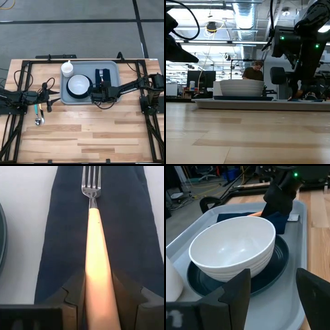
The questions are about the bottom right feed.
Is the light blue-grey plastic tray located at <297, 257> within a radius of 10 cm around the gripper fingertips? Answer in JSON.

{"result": false}

